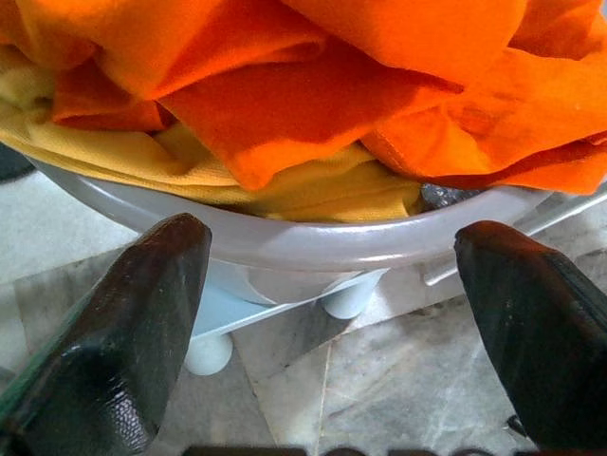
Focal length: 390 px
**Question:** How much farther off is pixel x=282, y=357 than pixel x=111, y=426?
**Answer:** 24.0 in

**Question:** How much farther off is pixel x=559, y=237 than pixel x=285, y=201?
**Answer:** 27.4 in

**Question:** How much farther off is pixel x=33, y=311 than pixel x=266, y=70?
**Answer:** 21.6 in

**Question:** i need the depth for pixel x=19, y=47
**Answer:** 4.3 in

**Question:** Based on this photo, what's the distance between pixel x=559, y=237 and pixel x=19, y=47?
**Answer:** 38.1 in

